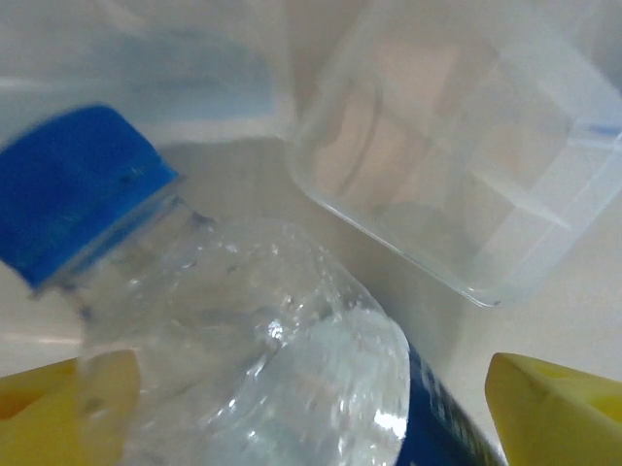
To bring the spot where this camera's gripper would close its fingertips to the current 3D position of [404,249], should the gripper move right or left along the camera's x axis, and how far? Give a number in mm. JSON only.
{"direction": "right", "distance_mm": 24}

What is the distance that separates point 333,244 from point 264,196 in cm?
2.2

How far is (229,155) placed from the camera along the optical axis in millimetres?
88

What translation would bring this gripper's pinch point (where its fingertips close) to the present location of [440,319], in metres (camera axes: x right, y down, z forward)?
(0.037, -0.008, 0.017)

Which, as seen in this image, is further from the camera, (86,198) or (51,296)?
(51,296)

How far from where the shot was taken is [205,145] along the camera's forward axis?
0.086 m

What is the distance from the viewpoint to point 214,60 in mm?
79

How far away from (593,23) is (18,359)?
163 mm

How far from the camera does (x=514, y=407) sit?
0.083 meters

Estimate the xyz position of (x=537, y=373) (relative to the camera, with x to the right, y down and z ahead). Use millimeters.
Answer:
(47, 29, 78)

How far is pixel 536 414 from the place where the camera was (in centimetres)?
7.5

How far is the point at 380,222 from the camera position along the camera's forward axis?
9.8cm

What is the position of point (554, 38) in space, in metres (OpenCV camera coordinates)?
(0.056, -0.045, 0.087)

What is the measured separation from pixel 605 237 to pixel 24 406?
0.147 m

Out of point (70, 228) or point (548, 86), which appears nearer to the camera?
point (70, 228)

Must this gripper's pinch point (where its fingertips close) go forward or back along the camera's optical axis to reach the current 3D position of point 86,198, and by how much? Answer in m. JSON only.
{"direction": "back", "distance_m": 0.023}

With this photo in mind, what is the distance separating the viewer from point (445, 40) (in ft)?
0.279

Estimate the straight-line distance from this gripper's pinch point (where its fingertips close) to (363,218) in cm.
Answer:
3.9

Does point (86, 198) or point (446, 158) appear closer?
point (86, 198)

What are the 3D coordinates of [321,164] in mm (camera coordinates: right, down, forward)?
(3, -16, 91)

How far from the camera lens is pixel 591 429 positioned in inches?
2.42

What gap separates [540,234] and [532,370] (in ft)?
0.139

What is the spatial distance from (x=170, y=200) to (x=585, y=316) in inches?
4.95

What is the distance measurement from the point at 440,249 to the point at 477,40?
0.051 m

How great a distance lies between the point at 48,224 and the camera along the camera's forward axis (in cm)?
6.9
